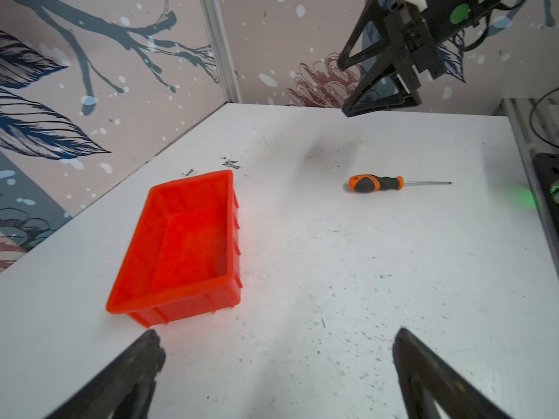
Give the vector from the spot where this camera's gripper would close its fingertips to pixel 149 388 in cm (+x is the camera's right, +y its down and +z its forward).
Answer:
(-4.5, 1.3, -0.8)

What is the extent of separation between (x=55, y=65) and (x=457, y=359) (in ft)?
2.352

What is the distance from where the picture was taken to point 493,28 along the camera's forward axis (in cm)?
45.6

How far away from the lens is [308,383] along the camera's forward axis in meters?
0.220

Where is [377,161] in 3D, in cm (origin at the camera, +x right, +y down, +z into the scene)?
(17.9, -8.3, 43.3)

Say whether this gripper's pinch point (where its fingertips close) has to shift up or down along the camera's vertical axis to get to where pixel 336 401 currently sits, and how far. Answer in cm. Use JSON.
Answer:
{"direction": "down", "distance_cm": 10.6}

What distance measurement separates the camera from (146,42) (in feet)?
1.801

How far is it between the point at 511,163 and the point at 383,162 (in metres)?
0.185

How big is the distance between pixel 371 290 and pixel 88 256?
42.2cm

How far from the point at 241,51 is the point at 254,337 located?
738 millimetres

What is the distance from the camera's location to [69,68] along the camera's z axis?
0.438 meters

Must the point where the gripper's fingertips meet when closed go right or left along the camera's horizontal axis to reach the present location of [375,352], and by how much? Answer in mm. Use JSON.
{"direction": "right", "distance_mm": 95}

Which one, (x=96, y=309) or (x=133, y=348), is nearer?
(x=133, y=348)

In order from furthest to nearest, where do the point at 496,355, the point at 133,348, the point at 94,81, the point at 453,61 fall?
the point at 453,61, the point at 94,81, the point at 496,355, the point at 133,348

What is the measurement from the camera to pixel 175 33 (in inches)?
23.76

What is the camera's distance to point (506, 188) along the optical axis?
1.130 ft

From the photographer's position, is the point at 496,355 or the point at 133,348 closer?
the point at 133,348

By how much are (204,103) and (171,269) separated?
0.572 meters

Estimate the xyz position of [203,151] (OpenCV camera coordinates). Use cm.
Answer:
(-18.3, -13.1, 55.7)

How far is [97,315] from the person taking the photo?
0.298 m

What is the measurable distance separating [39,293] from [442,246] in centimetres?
55.5

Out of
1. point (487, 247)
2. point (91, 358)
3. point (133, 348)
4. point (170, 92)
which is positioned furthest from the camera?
point (170, 92)

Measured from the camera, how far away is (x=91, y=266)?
356mm

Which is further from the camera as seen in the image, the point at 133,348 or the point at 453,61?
the point at 453,61

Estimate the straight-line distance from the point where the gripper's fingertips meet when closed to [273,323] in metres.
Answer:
0.179

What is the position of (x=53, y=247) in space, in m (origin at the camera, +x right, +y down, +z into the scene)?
(-0.390, 0.061, 0.398)

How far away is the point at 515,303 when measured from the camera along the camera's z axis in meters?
0.242
